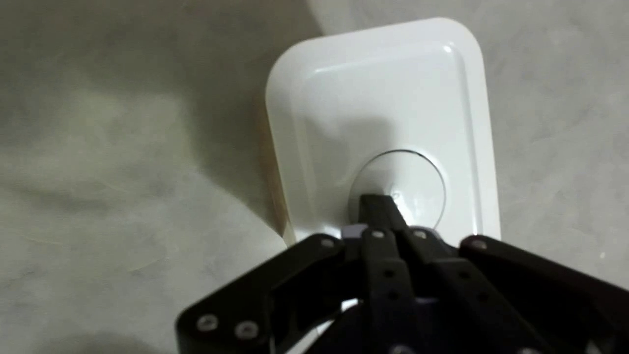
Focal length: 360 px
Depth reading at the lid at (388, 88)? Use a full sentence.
In this image, the depth of the lid at (388, 88) is roughly 0.165 m.
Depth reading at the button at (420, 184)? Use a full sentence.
In this image, the depth of the button at (420, 184) is roughly 0.175 m.
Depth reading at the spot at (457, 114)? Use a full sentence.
In this image, the depth of the spot at (457, 114) is roughly 0.174 m.
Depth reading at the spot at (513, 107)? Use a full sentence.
In this image, the depth of the spot at (513, 107) is roughly 0.365 m.
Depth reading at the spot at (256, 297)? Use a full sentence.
In this image, the depth of the spot at (256, 297) is roughly 0.093 m.
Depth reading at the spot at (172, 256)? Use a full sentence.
In this image, the depth of the spot at (172, 256) is roughly 0.312 m.
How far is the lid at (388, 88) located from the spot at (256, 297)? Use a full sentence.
Measured point to point, the lid at (388, 88) and the spot at (256, 297) are 0.113 m apart.
